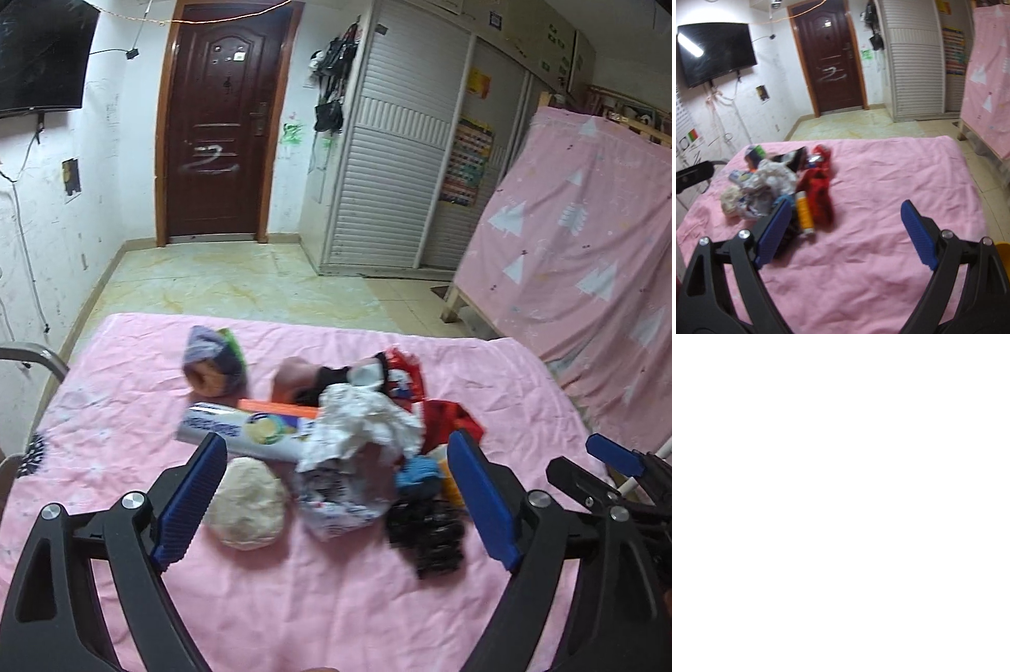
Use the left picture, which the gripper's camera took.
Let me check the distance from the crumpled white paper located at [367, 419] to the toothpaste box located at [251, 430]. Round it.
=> 3 in
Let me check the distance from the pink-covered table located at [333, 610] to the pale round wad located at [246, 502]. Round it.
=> 3 in
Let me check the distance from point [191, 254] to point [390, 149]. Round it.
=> 61 in
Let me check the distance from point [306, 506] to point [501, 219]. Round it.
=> 69 in
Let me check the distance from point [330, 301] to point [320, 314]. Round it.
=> 7 in
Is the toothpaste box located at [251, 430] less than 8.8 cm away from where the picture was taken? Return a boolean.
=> False
